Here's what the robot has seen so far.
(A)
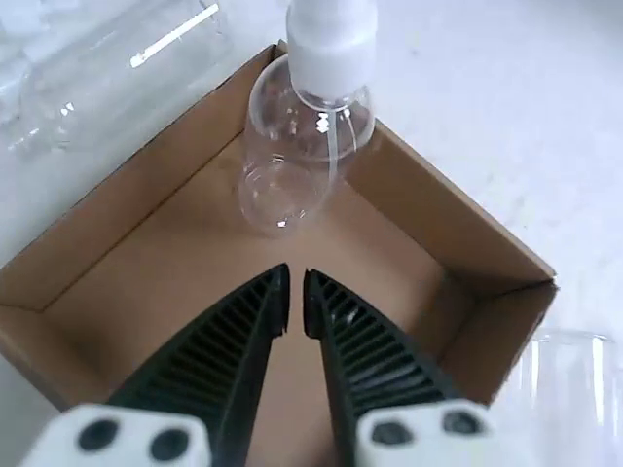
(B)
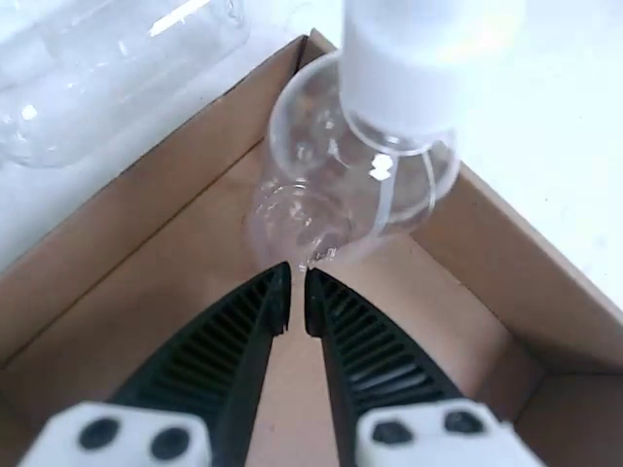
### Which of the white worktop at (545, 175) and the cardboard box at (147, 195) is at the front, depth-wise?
Going with the cardboard box.

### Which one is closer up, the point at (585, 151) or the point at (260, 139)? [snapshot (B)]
It's the point at (260, 139).

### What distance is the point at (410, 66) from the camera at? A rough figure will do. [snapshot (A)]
Around 0.29 m.

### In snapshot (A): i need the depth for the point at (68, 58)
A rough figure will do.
The depth is 0.24 m.

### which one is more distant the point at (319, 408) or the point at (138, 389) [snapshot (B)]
the point at (319, 408)

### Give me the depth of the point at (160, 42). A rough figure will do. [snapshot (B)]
The camera is 0.20 m from the point at (160, 42).

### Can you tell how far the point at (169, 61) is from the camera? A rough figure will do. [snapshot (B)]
About 0.20 m.

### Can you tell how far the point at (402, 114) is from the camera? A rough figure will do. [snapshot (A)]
I'd estimate 0.27 m.

